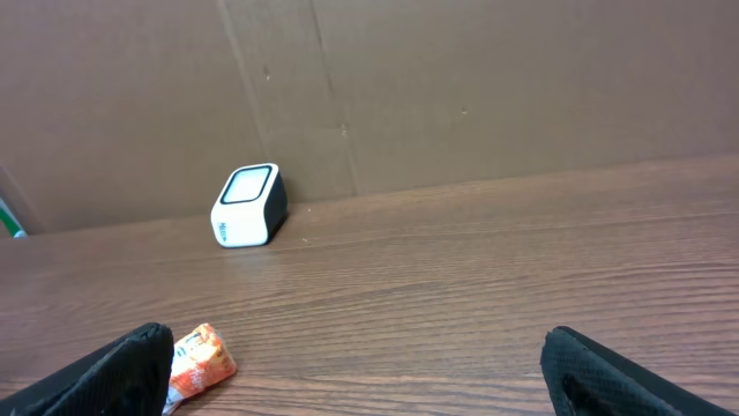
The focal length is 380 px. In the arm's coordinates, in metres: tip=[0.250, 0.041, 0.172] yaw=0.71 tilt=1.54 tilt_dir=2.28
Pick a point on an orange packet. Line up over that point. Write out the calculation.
Orange packet: at (203, 364)
Where the gripper would land: below the picture
Gap right in the picture ≈ -0.172 m
Gap up in the picture ≈ 0.152 m
Picture right, in the arm's axes = (cos(yaw), sin(yaw)) = (cos(0.71), sin(0.71)) = (0.758, 0.652)
Picture up, in the arm's axes = (-sin(yaw), cos(yaw)) = (-0.652, 0.758)
Move = gap right * picture right + gap up * picture up = -0.172 * (0.758, 0.652) + 0.152 * (-0.652, 0.758) = (-0.229, 0.003) m
Target = tip + move = (0.250, 0.041) + (-0.229, 0.003) = (0.021, 0.044) m
Distance to move = sqrt((-0.229)^2 + 0.003^2) = 0.229 m
Lined up before moving (within 0.02 m)? 0.229 >= 0.02, so no
